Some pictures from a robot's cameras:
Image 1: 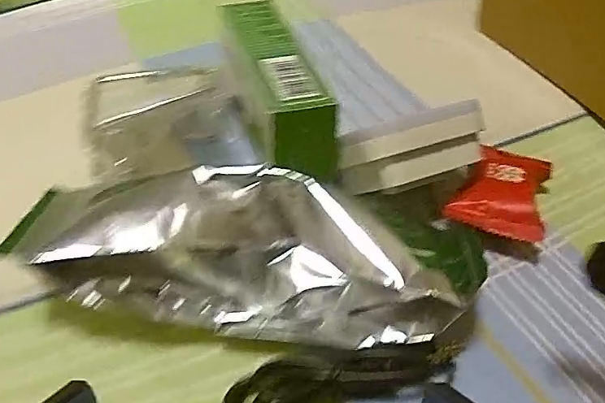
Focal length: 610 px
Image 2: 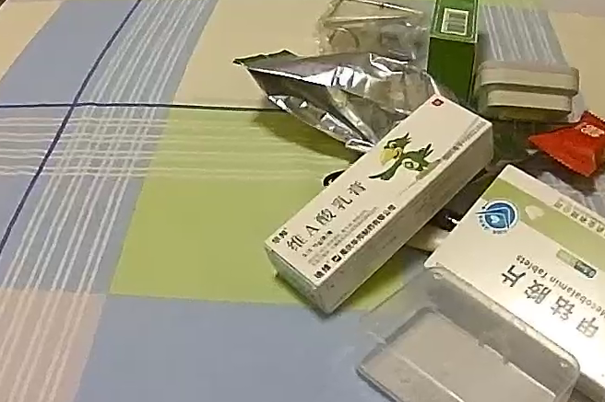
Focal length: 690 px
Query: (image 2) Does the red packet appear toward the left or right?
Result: Right
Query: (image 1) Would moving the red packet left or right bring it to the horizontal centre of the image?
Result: Left
